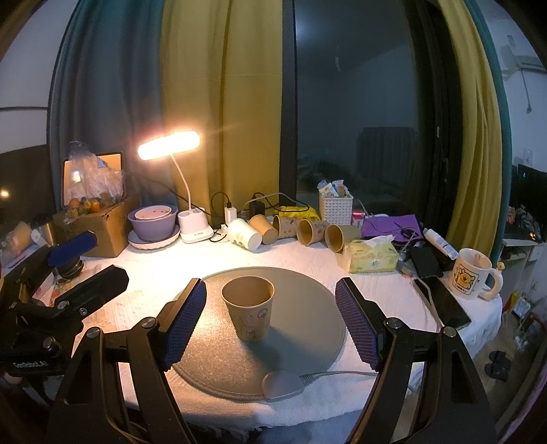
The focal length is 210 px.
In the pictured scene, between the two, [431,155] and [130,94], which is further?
[431,155]

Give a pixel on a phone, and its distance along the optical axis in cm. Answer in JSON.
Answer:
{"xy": [444, 301], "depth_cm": 29.2}

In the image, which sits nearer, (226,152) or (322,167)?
(226,152)

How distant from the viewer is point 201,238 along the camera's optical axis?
611 millimetres

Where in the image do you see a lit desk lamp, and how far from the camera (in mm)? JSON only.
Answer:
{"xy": [169, 145], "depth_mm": 437}

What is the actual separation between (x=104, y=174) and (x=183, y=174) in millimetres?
271

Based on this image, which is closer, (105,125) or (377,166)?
(105,125)

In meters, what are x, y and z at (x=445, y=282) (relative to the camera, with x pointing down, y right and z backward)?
(0.135, 0.401, -0.347)

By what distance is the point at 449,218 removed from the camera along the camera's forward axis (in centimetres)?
80.9

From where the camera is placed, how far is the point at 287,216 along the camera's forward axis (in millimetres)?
656

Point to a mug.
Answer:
(474, 273)

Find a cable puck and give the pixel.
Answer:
[282,384]

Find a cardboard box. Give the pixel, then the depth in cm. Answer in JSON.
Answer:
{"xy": [99, 225], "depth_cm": 42.5}

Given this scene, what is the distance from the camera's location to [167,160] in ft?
1.874

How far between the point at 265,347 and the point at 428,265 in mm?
417

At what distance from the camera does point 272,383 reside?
0.205 meters

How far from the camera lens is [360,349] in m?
0.075

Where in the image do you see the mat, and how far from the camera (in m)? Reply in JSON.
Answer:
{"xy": [301, 307], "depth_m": 0.351}

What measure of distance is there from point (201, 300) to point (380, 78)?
1107mm

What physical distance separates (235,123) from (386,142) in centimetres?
72.7

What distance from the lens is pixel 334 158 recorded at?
0.779 metres

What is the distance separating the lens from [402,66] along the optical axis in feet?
2.383

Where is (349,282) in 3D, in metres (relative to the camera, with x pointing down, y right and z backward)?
(0.032, 0.042, -0.105)
